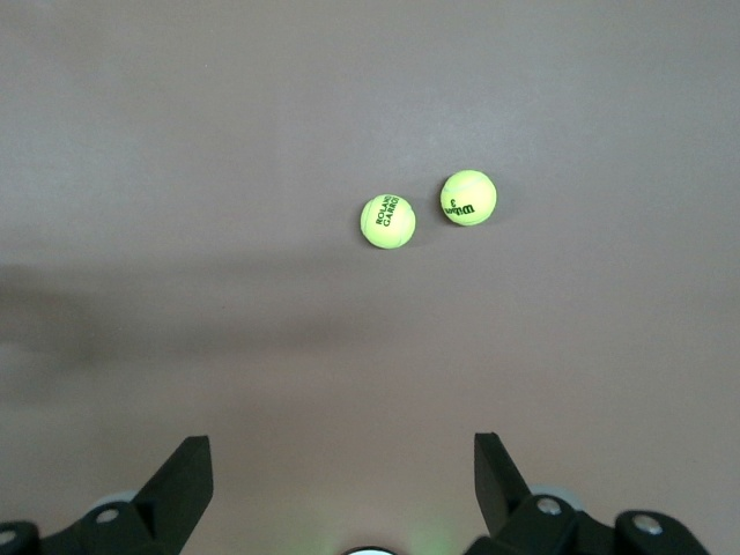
what depth is the tennis ball at (468, 191) at
a) 53.1 cm b) 87.7 cm
=> a) 53.1 cm
For the tennis ball at (468, 191), what's the left/right correction for the gripper?
a) left by 12.9 cm b) right by 12.9 cm
=> b) right by 12.9 cm
As seen by the hand camera, should the hand move up or down to line up on the tennis ball at (468, 191)?
a) down b) up
=> b) up
